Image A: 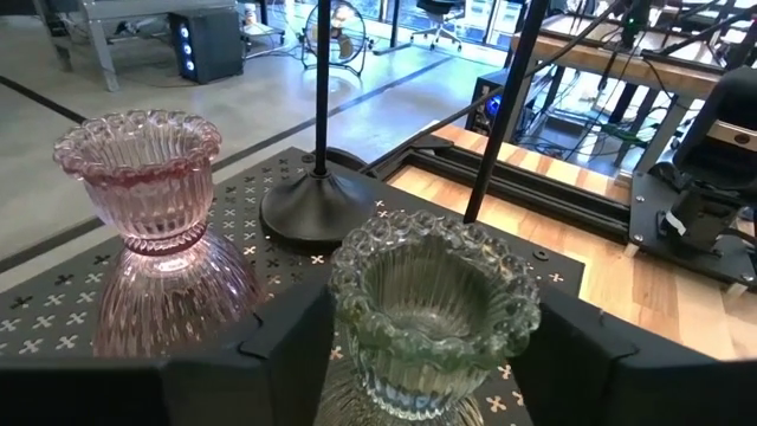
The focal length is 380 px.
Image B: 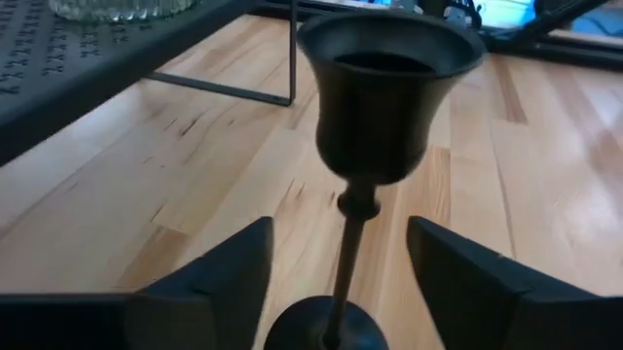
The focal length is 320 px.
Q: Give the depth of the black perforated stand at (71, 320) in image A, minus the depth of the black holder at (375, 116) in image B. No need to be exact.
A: 10 cm
